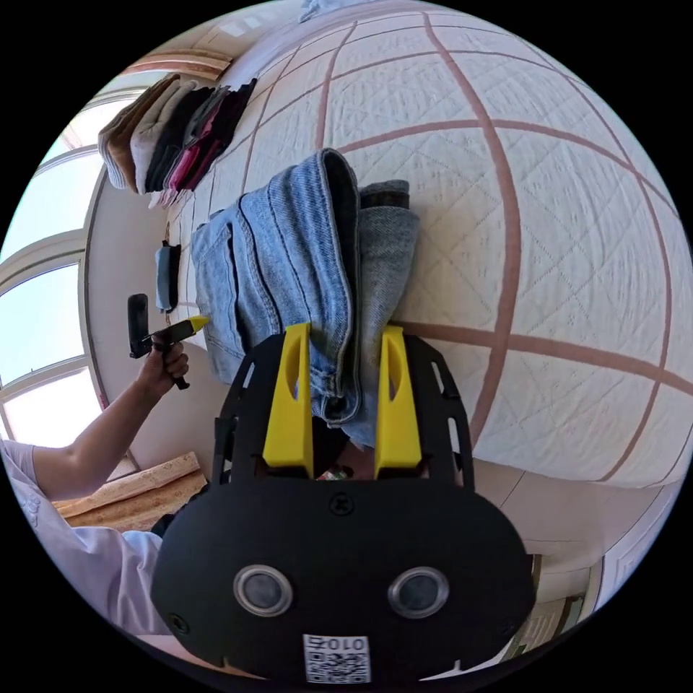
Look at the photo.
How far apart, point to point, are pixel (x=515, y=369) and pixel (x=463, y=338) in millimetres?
Approx. 59 millimetres.
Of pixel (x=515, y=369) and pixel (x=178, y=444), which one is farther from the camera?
Pixel (x=178, y=444).
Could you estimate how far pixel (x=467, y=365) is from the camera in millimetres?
Approx. 175 millimetres.
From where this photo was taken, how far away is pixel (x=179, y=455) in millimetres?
Approx. 1172 millimetres.
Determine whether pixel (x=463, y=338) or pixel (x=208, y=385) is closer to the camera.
Pixel (x=463, y=338).
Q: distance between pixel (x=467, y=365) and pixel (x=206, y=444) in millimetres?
Approx. 1974 millimetres.
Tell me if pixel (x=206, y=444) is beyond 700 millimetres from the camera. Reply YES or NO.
YES.
